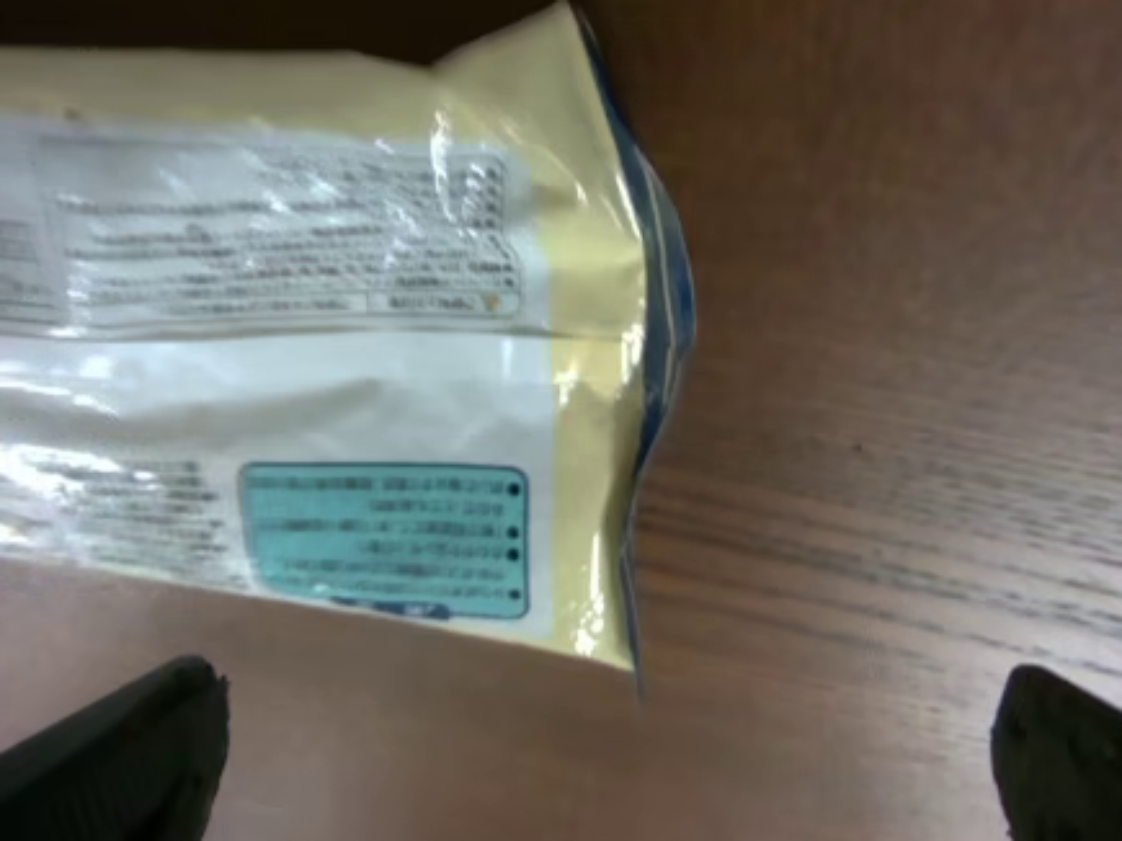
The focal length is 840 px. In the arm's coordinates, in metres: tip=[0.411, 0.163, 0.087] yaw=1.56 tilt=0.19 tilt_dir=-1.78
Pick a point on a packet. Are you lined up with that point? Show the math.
Packet: pixel (261, 297)
Where the gripper would land: (689, 394)
Error right in the image ≈ -0.079 m
Error up in the image ≈ 0.026 m
Image right, in the arm's axes = (cos(yaw), sin(yaw)) = (cos(1.56), sin(1.56)) = (0.011, 1.000)
Image up, in the arm's axes = (-sin(yaw), cos(yaw)) = (-1.000, 0.011)
Move = error right × image right + error up × image up = -0.079 × (0.011, 1.000) + 0.026 × (-1.000, 0.011) = (-0.027, -0.079) m
Goal = tip + move = (0.411, 0.163) + (-0.027, -0.079) = (0.384, 0.084) m
Distance to move = √((-0.027)² + (-0.079)²) = 0.083 m
Lined up (within 0.02 m)? 0.083 ≥ 0.02, so no
